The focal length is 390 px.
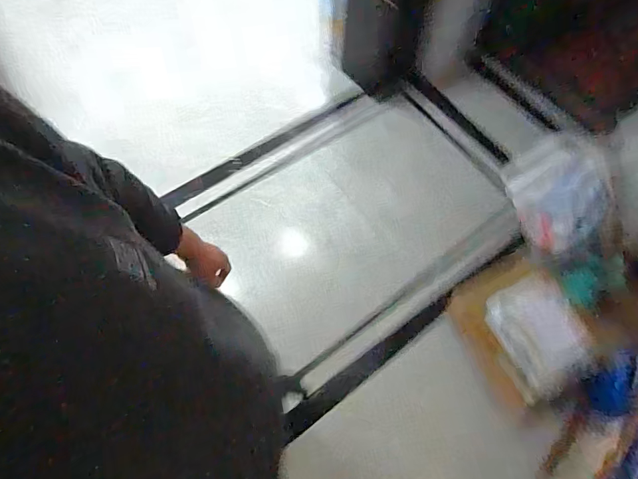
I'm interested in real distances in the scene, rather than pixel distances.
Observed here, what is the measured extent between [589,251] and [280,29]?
1.77 m

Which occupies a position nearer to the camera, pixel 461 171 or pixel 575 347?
pixel 575 347

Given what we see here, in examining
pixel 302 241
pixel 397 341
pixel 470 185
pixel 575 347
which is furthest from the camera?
pixel 302 241

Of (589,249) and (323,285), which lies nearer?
(589,249)

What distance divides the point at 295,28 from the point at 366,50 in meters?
0.39

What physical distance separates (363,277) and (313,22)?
1328 millimetres

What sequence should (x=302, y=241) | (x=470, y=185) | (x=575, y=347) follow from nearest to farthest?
(x=575, y=347) → (x=470, y=185) → (x=302, y=241)

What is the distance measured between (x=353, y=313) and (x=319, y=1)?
4.947 ft

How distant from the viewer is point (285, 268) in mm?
1949

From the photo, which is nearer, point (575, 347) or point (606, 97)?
point (575, 347)

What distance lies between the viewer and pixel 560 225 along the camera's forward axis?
1503mm

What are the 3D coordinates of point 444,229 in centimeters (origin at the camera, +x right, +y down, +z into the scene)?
(58.8, -4.7, 182.3)

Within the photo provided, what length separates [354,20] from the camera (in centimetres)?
194.2

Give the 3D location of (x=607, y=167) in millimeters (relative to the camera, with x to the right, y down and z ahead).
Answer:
(1083, -271, 1441)

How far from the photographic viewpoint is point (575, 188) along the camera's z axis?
4.870 ft

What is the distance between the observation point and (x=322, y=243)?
200.4cm

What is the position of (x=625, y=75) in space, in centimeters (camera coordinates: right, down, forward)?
(123.2, -66.0, 153.9)

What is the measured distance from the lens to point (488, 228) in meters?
1.70

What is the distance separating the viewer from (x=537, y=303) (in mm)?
1461

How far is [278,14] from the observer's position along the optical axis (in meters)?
1.97

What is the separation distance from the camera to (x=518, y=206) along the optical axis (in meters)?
1.62

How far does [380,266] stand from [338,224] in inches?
12.32

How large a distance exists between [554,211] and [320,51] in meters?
1.41
